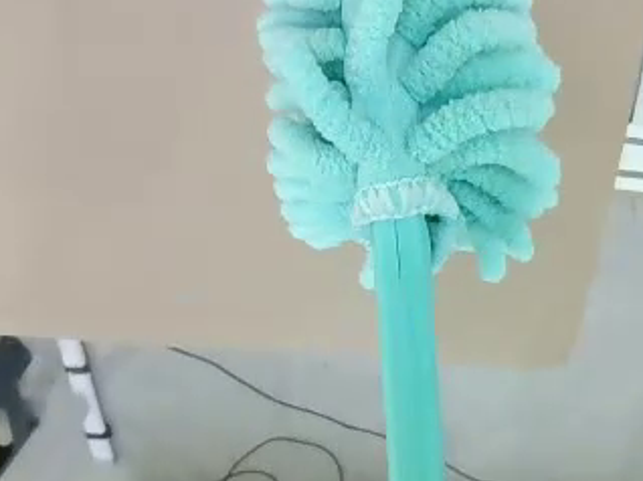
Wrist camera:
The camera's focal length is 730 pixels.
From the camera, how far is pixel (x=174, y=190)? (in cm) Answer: 46.3
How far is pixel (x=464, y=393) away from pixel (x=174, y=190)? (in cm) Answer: 129.7
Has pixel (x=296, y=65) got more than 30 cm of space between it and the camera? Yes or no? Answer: No.
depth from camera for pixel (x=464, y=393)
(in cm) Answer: 163.1
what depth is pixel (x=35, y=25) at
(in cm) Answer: 41.4
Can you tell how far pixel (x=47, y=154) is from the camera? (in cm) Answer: 45.7
